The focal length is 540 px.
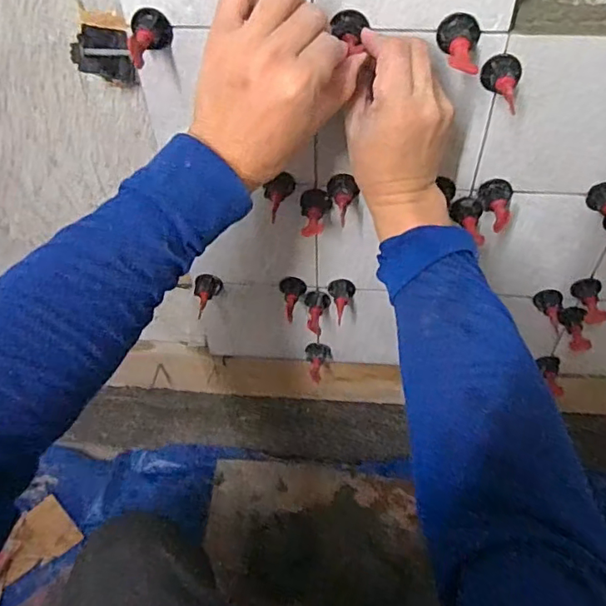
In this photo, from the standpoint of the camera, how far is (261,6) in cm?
32.5

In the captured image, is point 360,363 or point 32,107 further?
point 360,363

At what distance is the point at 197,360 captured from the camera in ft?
2.561

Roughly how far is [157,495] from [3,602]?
27.7cm

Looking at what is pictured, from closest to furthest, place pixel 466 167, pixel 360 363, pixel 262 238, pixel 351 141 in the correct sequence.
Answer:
pixel 351 141 < pixel 466 167 < pixel 262 238 < pixel 360 363

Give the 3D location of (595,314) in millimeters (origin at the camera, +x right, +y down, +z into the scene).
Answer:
(316, 12, 579)

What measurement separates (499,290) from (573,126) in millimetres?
207

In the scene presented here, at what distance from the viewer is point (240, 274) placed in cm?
64.6

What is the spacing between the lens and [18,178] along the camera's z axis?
58.5 cm

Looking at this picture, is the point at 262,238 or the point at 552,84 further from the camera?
the point at 262,238

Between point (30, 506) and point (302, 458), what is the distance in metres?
0.491

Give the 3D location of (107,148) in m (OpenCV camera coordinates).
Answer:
(-0.197, -0.156, 0.542)

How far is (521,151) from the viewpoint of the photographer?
0.478 m

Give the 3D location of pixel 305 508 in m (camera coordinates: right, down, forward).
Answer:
(0.006, 0.352, 0.959)

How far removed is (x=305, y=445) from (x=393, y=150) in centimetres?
71.6

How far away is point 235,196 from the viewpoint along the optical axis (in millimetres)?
358

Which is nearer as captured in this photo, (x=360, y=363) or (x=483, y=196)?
(x=483, y=196)

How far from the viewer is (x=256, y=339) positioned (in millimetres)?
727

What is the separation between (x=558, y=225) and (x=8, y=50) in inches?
21.36

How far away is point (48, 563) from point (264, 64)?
3.160 ft

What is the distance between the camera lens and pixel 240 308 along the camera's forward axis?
68.7 cm

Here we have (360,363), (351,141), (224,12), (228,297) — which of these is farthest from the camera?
(360,363)

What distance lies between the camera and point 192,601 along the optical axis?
2.165 ft
